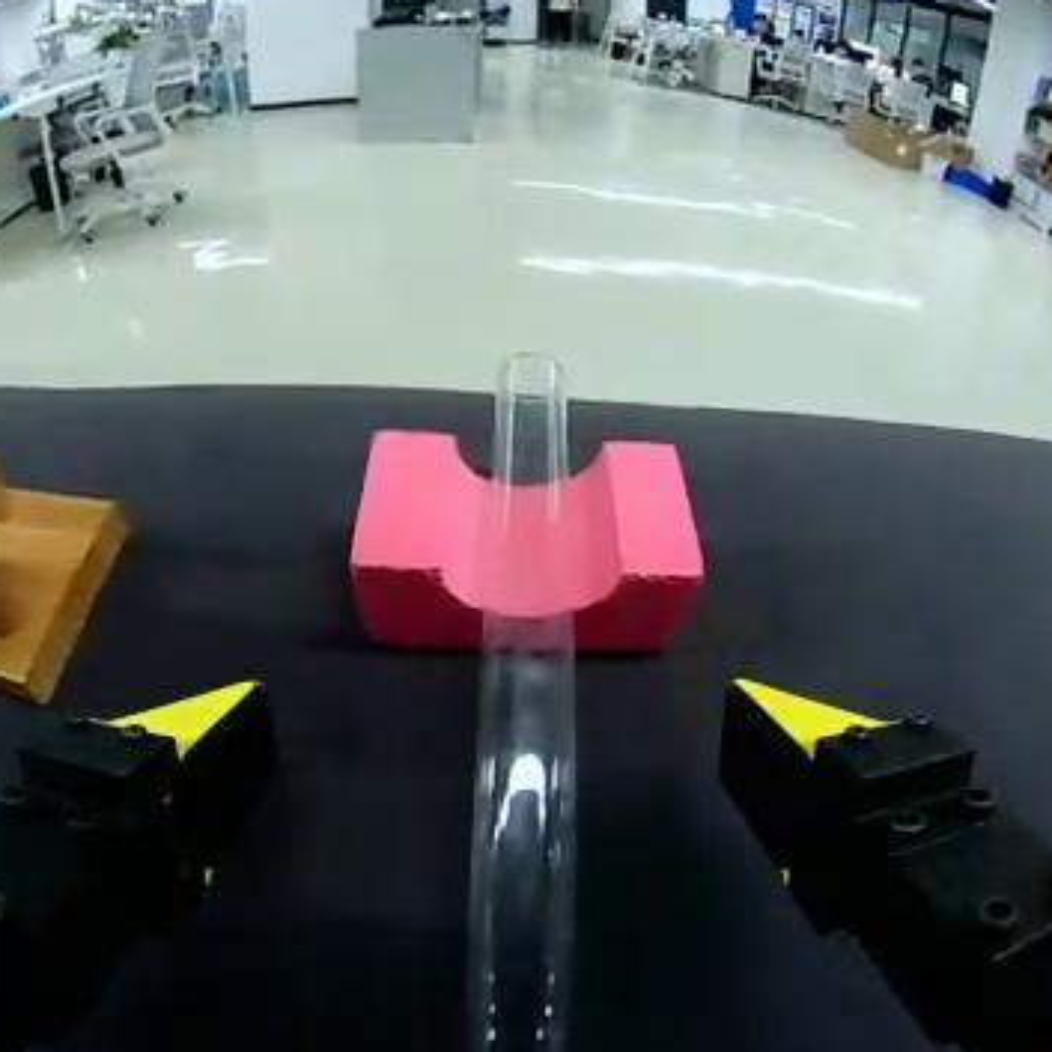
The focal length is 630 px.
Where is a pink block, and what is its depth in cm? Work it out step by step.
Location: (618, 564)
Edges: (353, 540), (698, 540)
Span in the image = 698 − 353 = 345 px
Physical span ≈ 8.0 cm
Distance = focal length × physical span / span in the image = 630 × 8.0 / 345 = 14.6 cm
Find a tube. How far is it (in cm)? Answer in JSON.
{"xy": [517, 880], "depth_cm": 10.5}
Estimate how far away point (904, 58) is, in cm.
441.9
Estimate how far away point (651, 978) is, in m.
0.10
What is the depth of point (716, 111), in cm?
442.0
